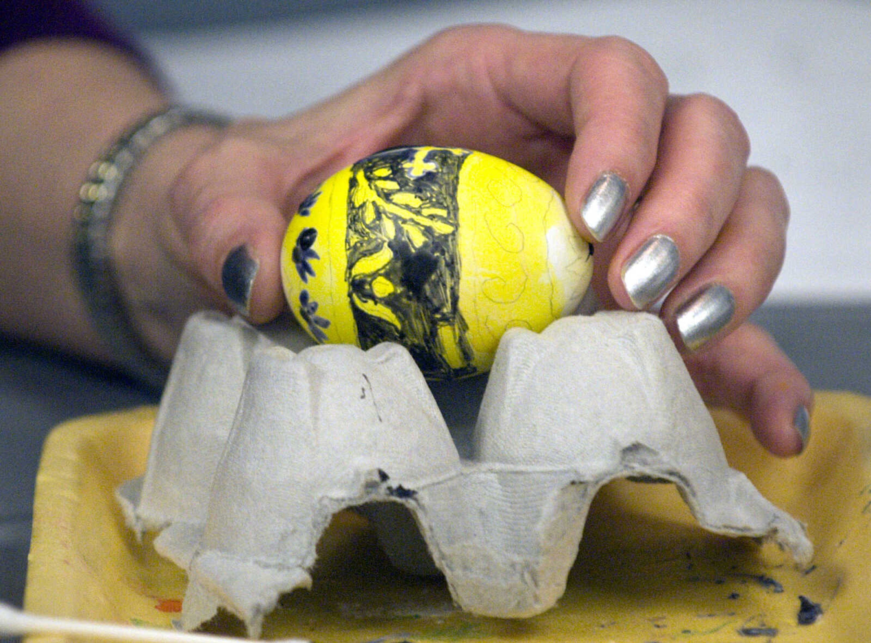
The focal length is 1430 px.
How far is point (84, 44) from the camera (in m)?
0.429
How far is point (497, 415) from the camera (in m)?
0.236
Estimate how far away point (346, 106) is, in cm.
34.2
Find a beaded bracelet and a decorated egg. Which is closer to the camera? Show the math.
Beaded bracelet: pixel (101, 228), depth ≈ 37.2 cm
Decorated egg: pixel (433, 257), depth ≈ 24.7 cm
Depths: 24.7 < 37.2
Closer to the camera: decorated egg
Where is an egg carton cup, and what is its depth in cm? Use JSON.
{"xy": [405, 452], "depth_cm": 22.9}
